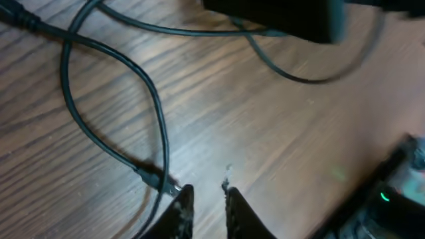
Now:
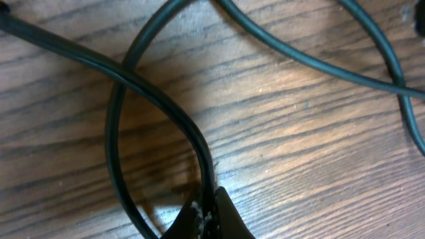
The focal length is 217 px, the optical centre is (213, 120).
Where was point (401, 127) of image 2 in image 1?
[256, 55]
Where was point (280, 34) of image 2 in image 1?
[150, 18]
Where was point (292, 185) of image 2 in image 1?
[195, 106]
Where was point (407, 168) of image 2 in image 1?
[272, 80]
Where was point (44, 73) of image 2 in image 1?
[16, 77]
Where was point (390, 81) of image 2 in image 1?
[236, 29]
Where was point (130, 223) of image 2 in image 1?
[100, 152]
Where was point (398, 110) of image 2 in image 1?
[249, 45]
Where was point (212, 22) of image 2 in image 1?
[106, 22]
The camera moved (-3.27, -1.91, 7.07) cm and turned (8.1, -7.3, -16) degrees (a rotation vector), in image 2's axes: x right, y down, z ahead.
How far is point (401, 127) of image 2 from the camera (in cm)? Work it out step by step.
Match in image 1: (256, 55)
Lens distortion: small
Without the rotation = (256, 55) rotated by (-8.1, 7.3, 16) degrees = (296, 103)
Shift in x = 296 − 401 = -105 px
Pixels from centre = 296 − 213 = 83 px
Depth = (focal length × move right − pixels from centre × move ahead) / shift = (217 × (-3.27) − 83 × 7.07) / (-105) = (-709.59 − 586.81) / (-105) = -1296.4 / (-105) = 12.3 cm
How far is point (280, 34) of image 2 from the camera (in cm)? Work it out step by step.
Match in image 1: (150, 18)
Lens distortion: small
Without the rotation = (150, 18) rotated by (-8.1, 7.3, 16) degrees = (205, 46)
Shift in x = 205 − 280 = -75 px
Pixels from centre = 205 − 213 = -8 px
Depth = (focal length × move right − pixels from centre × move ahead) / shift = (217 × (-3.27) − (-8) × 7.07) / (-75) = (-709.59 − (-56.56)) / (-75) = -653.03 / (-75) = 8.7 cm
